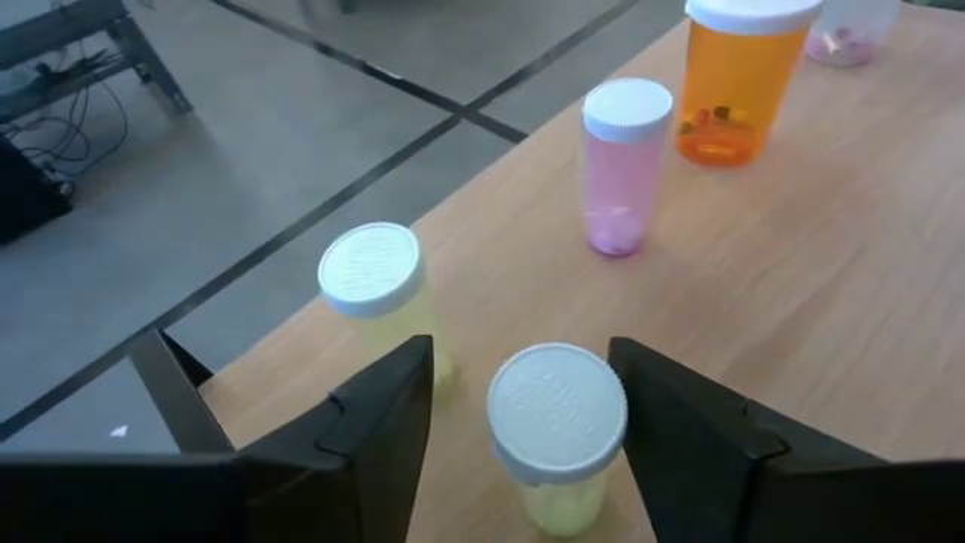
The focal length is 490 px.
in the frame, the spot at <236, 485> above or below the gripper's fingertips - below
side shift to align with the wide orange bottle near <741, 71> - 8.6 cm right
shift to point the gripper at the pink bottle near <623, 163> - 3.4 cm right and 3.6 cm up
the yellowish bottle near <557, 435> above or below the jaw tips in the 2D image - below
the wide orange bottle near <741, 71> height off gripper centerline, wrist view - 6.5 cm up
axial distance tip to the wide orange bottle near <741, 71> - 10.1 cm
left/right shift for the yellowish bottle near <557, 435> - 0.2 cm right
